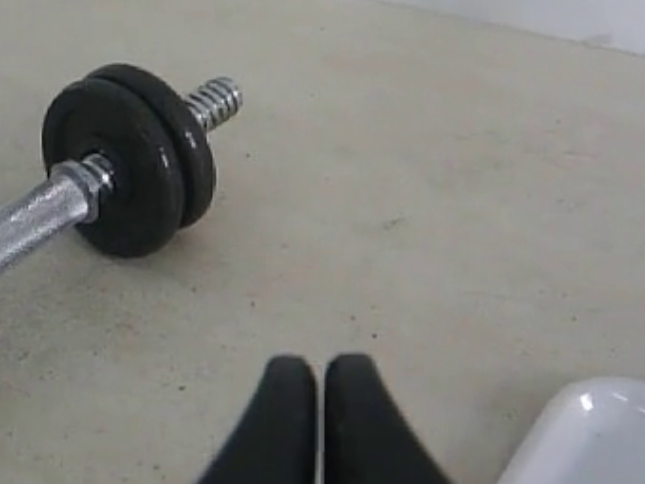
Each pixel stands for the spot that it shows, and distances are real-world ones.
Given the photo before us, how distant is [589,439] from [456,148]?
22.1 centimetres

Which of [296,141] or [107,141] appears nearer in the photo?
[107,141]

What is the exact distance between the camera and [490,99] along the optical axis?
1.957 feet

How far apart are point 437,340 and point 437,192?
0.117 metres

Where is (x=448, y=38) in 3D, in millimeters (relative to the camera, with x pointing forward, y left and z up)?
(668, -92, 147)

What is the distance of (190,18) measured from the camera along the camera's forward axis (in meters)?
0.718

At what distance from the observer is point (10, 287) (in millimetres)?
470

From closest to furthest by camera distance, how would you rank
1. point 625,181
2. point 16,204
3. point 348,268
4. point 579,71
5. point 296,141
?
point 16,204
point 348,268
point 625,181
point 296,141
point 579,71

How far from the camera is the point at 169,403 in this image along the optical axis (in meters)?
0.405

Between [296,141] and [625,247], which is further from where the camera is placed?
[296,141]

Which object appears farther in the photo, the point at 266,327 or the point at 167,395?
the point at 266,327

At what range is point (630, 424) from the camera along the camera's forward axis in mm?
383

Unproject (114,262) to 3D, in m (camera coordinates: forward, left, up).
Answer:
(0.481, 0.106, -0.010)

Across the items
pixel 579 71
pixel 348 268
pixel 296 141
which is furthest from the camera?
pixel 579 71

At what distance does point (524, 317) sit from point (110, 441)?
0.190 meters

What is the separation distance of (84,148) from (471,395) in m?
0.210

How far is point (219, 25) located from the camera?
0.703 m

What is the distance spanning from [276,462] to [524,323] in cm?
35.7

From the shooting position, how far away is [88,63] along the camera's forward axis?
0.661 meters

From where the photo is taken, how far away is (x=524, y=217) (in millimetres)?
496

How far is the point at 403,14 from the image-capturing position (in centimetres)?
70.7

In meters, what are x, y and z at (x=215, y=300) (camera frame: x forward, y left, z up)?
(0.454, 0.052, -0.028)

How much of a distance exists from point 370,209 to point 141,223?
133mm
